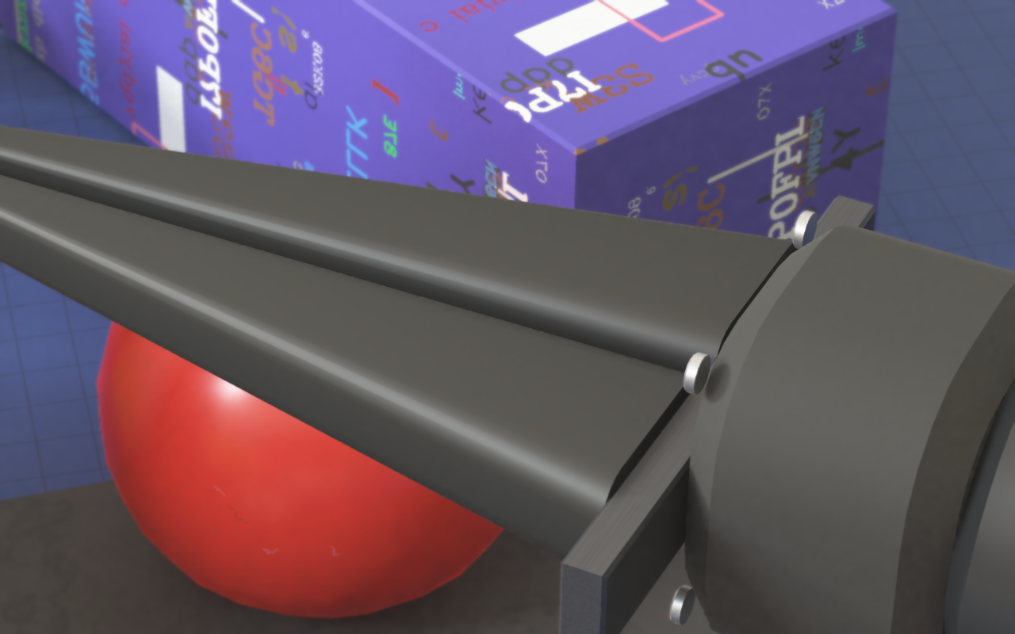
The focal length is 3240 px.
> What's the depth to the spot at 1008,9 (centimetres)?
74.4cm
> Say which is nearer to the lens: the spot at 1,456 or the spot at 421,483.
the spot at 421,483
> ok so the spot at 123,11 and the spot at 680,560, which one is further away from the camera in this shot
the spot at 123,11
